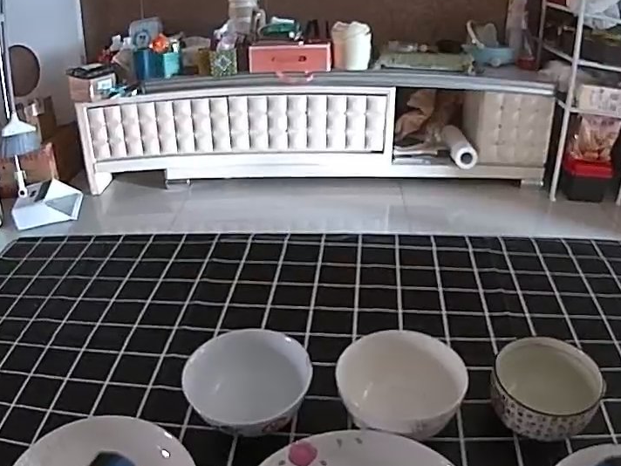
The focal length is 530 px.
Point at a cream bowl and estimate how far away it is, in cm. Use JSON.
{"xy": [401, 384], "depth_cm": 47.7}
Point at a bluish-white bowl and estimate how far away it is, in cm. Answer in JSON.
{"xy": [246, 380], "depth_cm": 47.8}
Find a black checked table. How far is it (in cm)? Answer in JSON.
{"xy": [362, 288], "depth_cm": 64.2}
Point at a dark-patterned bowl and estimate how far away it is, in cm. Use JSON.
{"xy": [547, 388], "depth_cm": 44.2}
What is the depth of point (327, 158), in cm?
183.2
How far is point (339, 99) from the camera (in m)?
1.708
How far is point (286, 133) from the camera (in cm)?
176.7
